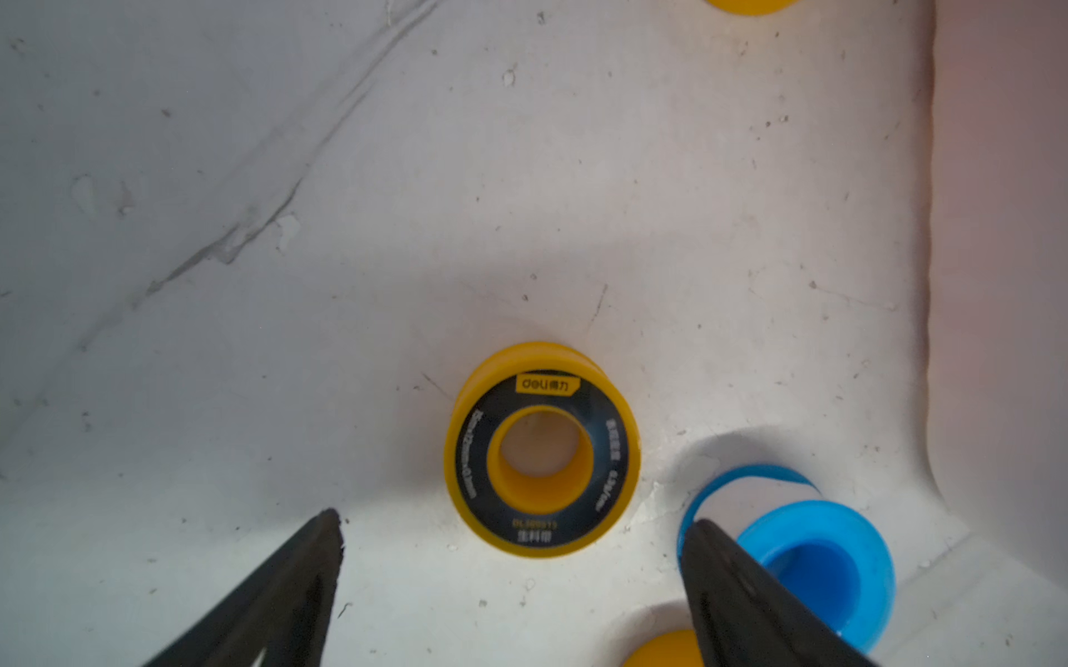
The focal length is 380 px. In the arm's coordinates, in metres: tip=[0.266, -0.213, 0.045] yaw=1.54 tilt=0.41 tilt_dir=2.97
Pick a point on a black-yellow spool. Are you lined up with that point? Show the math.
Black-yellow spool: pixel (541, 451)
Going straight down, the gripper lands at: (524, 518)
Gap right in the picture ≈ 0.007 m
Gap up in the picture ≈ 0.012 m
Picture right, in the arm's axes = (cos(yaw), sin(yaw)) = (cos(1.54), sin(1.54)) = (0.031, 1.000)
Picture up, in the arm's axes = (-sin(yaw), cos(yaw)) = (-1.000, 0.031)
Move = gap right × picture right + gap up × picture up = 0.007 × (0.031, 1.000) + 0.012 × (-1.000, 0.031) = (-0.012, 0.007) m
Goal = tip + move = (0.266, -0.213) + (-0.012, 0.007) = (0.254, -0.206) m
Length of the move = √((-0.012)² + 0.007²) = 0.014 m
Lined up (within 0.02 m)? 0.014 < 0.02, so yes
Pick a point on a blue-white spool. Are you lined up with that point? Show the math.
Blue-white spool: pixel (821, 560)
Going straight down, the gripper lands at: (524, 518)
Gap right in the picture ≈ 0.094 m
Gap up in the picture ≈ -0.020 m
Picture right, in the arm's axes = (cos(yaw), sin(yaw)) = (cos(1.54), sin(1.54)) = (0.031, 1.000)
Picture up, in the arm's axes = (-sin(yaw), cos(yaw)) = (-1.000, 0.031)
Move = gap right × picture right + gap up × picture up = 0.094 × (0.031, 1.000) + (-0.020) × (-1.000, 0.031) = (0.023, 0.093) m
Goal = tip + move = (0.266, -0.213) + (0.023, 0.093) = (0.289, -0.120) m
Length of the move = √(0.023² + 0.093²) = 0.096 m
Lined up (within 0.02 m)? 0.096 ≥ 0.02, so no
